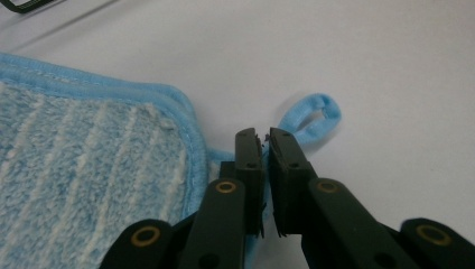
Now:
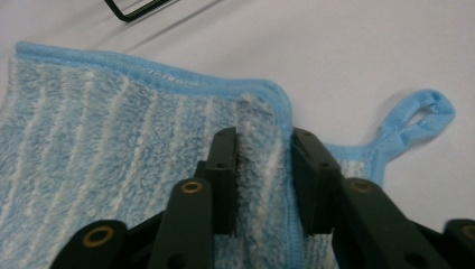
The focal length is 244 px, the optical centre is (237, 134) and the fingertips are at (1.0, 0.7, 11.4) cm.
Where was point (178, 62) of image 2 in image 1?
[76, 61]
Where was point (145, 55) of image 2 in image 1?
[36, 54]
